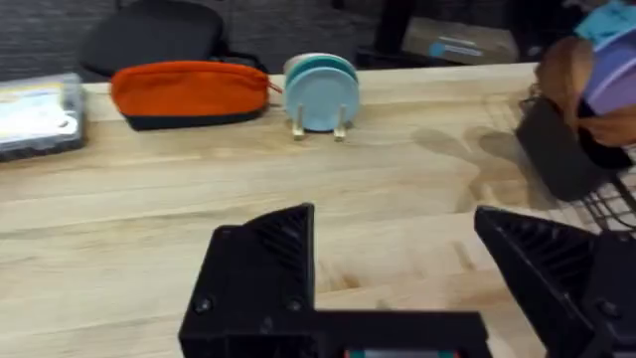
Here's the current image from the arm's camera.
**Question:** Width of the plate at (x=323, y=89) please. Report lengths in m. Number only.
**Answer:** 0.113

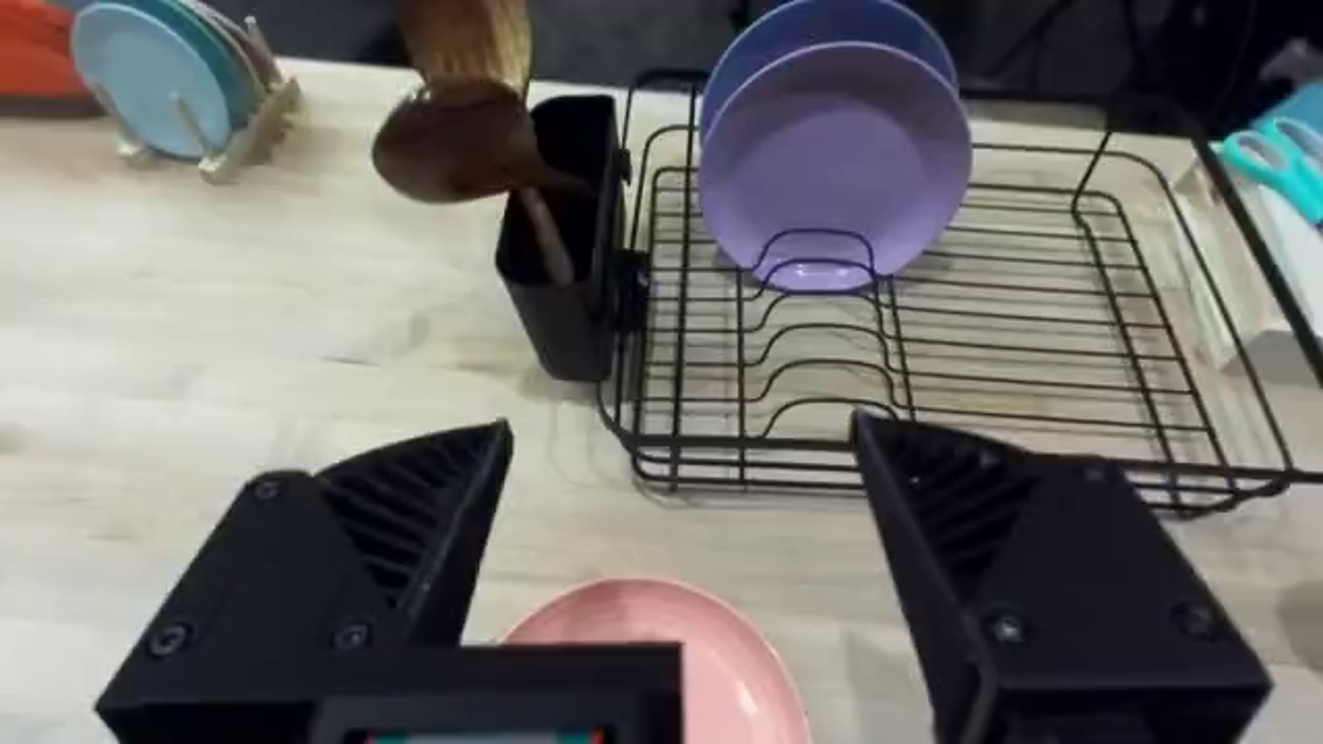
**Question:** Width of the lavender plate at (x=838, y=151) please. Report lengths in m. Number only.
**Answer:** 0.171

